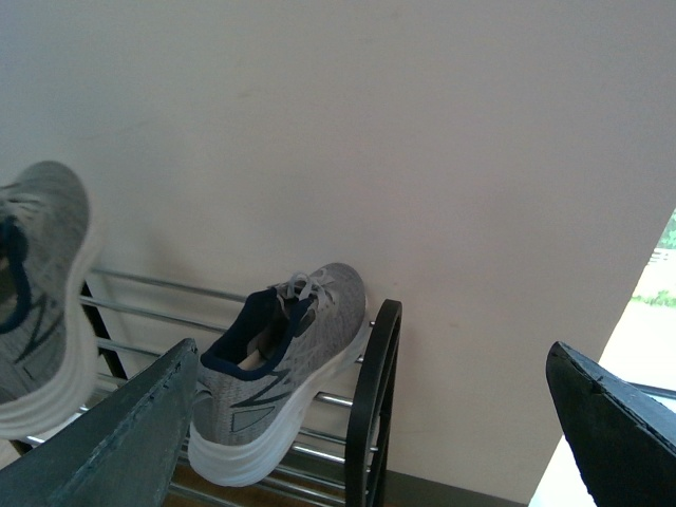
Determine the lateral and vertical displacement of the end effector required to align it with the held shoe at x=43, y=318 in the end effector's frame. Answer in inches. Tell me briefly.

The gripper should go 9.3 inches left and 5.2 inches down.

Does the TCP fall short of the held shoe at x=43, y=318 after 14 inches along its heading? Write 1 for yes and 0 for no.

0

